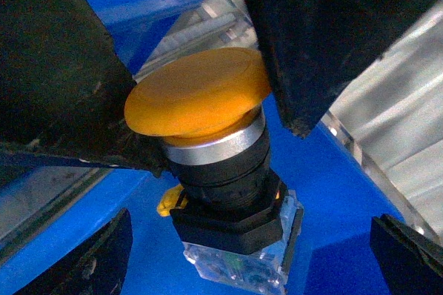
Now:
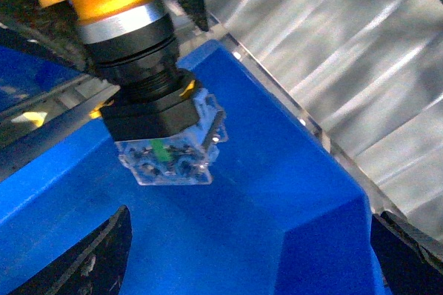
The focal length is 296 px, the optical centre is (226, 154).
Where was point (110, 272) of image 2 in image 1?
on the gripper
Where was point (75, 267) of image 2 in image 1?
on the gripper
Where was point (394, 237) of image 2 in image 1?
on the gripper
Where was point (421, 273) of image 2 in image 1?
on the gripper
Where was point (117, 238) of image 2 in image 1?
on the gripper
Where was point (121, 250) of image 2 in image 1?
on the gripper
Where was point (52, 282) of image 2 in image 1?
on the gripper
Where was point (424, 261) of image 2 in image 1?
on the gripper
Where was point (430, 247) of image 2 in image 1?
on the gripper
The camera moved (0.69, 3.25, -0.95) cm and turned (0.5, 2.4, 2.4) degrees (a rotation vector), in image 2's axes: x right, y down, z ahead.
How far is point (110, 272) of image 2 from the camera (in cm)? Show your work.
Same point in image 1: it moves with the camera, so can't triangulate
Depth by eye ≈ 8.4 cm
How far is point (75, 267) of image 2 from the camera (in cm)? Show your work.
Same point in image 1: it moves with the camera, so can't triangulate
Depth by eye ≈ 7.1 cm
